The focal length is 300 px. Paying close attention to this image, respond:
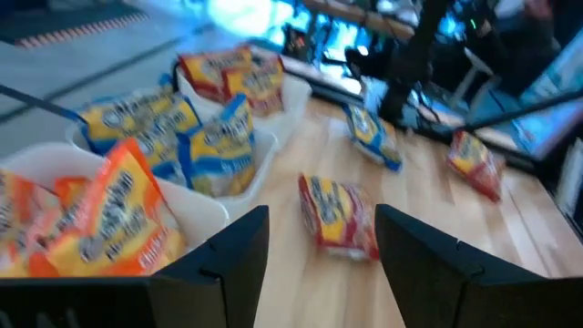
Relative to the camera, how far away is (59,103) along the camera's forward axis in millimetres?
1676

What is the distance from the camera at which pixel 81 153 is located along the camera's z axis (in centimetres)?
28.3

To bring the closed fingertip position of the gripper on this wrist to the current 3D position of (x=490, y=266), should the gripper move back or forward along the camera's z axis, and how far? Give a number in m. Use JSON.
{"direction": "back", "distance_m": 0.048}

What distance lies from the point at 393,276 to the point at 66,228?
208 millimetres

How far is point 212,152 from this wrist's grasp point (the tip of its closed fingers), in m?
0.224

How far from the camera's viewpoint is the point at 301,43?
8.107 feet

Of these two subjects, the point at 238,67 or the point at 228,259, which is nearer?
the point at 228,259

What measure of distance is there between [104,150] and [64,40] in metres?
2.715

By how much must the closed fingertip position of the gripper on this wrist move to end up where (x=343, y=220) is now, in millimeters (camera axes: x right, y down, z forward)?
(49, 46, 245)

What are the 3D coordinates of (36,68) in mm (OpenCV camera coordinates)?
(-1670, -634, 1890)

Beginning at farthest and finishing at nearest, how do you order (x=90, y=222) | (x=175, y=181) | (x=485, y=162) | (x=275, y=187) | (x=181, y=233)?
(x=485, y=162)
(x=275, y=187)
(x=175, y=181)
(x=181, y=233)
(x=90, y=222)

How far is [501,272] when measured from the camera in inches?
2.32

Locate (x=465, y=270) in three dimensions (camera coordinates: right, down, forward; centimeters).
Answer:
(3.5, 2.1, 6.0)

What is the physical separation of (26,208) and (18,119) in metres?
1.771

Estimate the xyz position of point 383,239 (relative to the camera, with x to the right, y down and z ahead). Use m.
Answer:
(0.029, 0.024, 0.096)

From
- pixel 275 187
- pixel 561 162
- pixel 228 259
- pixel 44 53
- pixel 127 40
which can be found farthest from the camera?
pixel 127 40

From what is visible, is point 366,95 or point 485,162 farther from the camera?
point 366,95

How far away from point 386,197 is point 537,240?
265 mm

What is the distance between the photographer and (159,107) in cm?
36.0

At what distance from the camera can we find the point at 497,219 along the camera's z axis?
506 mm

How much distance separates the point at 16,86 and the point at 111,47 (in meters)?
0.860

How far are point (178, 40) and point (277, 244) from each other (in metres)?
3.019

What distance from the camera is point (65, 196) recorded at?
0.244 m

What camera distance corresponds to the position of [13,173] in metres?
0.247

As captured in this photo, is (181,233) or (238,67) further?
(238,67)

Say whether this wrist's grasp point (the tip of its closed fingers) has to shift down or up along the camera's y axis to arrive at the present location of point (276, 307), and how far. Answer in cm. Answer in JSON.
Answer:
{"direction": "down", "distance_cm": 12.3}

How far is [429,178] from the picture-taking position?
55.6 cm
